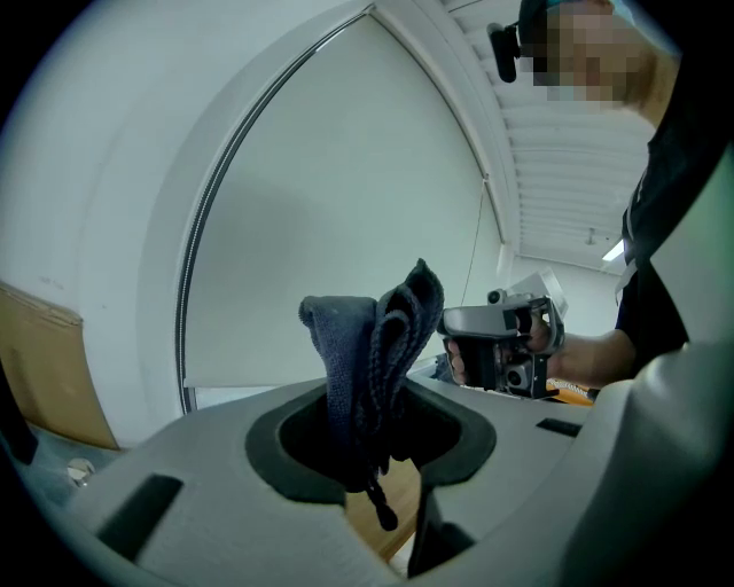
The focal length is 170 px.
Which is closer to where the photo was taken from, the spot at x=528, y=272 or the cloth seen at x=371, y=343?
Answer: In the depth comparison of the spot at x=528, y=272 and the cloth seen at x=371, y=343, the closer one is the cloth seen at x=371, y=343.
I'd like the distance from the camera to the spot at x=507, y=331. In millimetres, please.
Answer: In this image, the depth of the spot at x=507, y=331 is roughly 121 mm.
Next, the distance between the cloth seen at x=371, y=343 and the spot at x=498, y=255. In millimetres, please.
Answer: From the cloth seen at x=371, y=343 to the spot at x=498, y=255 it is 3419 mm.
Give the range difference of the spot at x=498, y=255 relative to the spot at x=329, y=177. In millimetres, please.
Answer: Relative to the spot at x=329, y=177, the spot at x=498, y=255 is further back by 2079 mm.
